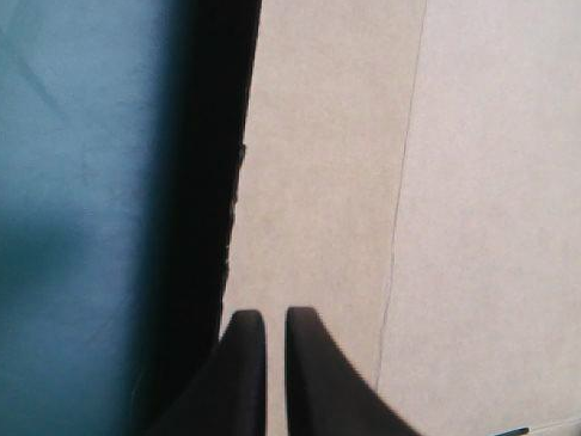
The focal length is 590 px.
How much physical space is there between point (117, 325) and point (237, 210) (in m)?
0.054

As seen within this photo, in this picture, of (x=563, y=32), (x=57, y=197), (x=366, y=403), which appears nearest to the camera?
(x=366, y=403)

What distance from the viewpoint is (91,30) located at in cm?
16.6

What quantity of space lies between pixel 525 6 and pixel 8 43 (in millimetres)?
234

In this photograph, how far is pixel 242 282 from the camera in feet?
0.681

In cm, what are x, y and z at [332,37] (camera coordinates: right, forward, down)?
(1.6, 21.7, -6.7)

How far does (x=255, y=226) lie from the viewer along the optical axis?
0.208 metres

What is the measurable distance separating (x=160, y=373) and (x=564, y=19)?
26.1cm

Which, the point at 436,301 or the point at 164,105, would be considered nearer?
the point at 164,105

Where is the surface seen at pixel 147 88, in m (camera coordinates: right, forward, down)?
(-0.043, 0.177, -0.039)

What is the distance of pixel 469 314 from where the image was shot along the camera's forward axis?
0.289 metres

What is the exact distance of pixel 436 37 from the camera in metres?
0.251

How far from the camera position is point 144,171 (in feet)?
0.592

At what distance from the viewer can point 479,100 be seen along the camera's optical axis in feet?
0.898

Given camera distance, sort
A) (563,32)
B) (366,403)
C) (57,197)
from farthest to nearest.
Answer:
(563,32) → (57,197) → (366,403)

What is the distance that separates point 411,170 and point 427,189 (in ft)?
0.045

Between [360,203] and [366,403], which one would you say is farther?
[360,203]

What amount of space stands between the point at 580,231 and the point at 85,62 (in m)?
0.285

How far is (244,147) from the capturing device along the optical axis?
202 millimetres

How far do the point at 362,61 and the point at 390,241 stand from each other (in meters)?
0.075

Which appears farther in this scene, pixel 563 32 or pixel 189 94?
pixel 563 32

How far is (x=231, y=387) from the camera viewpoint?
8.7cm

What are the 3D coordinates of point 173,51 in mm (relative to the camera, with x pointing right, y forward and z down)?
(-36, 181, -52)
